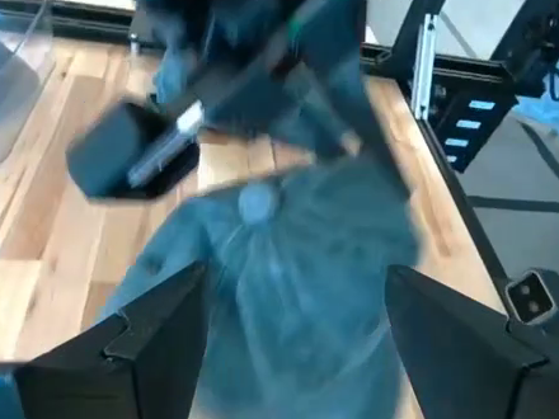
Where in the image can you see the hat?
(294,260)

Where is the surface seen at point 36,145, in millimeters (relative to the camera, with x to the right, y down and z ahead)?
(-271, -71, 449)

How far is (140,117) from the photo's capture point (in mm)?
157

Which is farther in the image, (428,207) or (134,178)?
(428,207)

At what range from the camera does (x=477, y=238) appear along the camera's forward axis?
19.16 inches

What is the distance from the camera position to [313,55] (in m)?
0.154

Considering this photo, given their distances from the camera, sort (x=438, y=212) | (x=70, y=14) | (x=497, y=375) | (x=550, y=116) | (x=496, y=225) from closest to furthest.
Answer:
(x=497, y=375)
(x=438, y=212)
(x=70, y=14)
(x=496, y=225)
(x=550, y=116)

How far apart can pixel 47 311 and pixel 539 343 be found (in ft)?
1.187

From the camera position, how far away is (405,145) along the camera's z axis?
58.2cm

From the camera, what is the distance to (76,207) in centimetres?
40.7

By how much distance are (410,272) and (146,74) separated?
560 mm

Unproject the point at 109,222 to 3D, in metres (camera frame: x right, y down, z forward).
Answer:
(-0.168, 0.013, 0.404)

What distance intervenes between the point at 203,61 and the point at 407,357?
5.10 inches

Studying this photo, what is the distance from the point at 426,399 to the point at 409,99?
0.645 metres

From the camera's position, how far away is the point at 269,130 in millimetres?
172

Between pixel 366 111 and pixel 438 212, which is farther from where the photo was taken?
pixel 438 212

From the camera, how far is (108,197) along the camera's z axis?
0.165 metres

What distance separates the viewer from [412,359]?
92 millimetres
